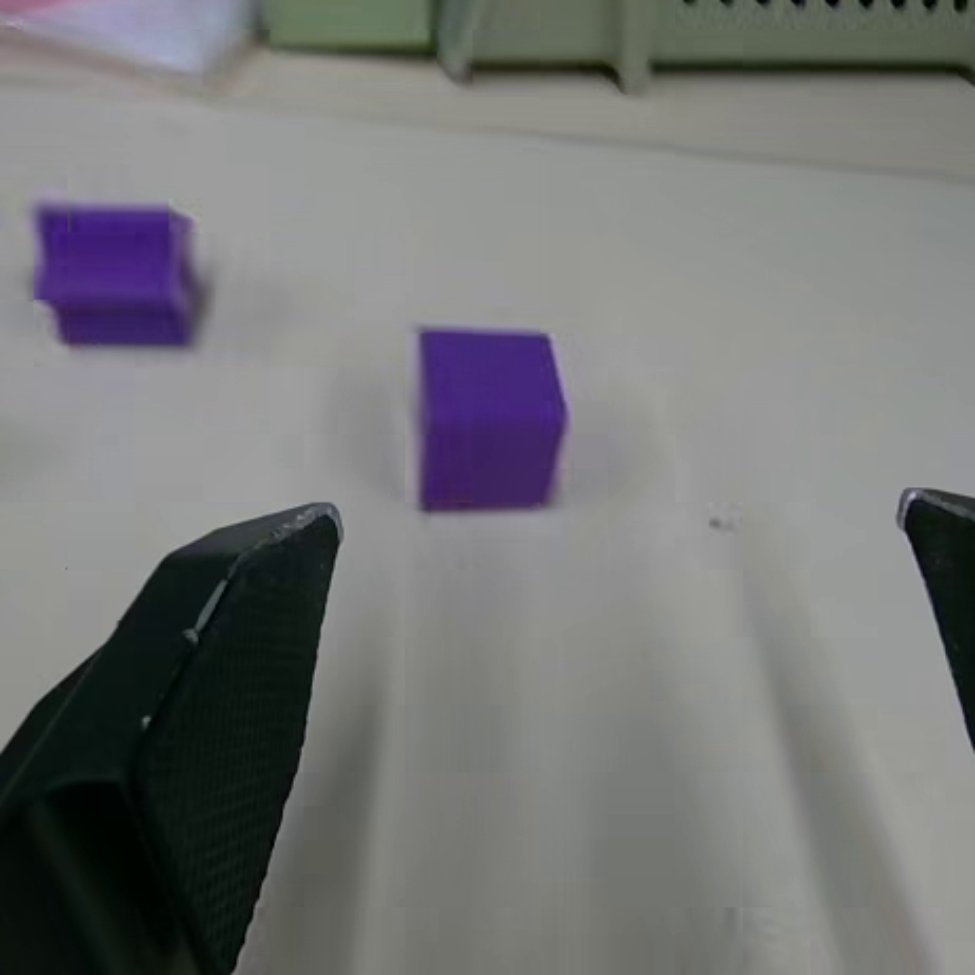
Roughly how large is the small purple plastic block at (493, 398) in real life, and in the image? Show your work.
True size ≈ 3.6 cm
Opposite edges: (493, 334), (493, 507)
Apparent size = 507 - 334 = 173 px
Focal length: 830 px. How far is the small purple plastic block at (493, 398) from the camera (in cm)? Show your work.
Depth = focal length * true size / apparent size = 830 * 3.6 / 173 = 17.3 cm
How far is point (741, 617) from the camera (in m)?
0.16
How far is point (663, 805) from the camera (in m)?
0.13
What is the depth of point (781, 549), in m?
0.17
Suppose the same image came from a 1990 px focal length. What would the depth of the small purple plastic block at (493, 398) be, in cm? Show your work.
Depth = focal length * true size / apparent size = 1990 * 3.6 / 173 = 41.4 cm
